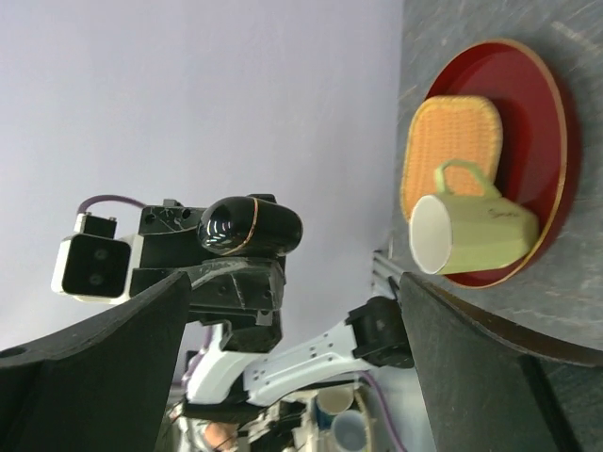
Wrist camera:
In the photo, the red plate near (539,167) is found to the right of the gripper.
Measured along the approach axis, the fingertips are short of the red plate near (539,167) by 21.1 centimeters.
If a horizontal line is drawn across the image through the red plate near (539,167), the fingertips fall below it.
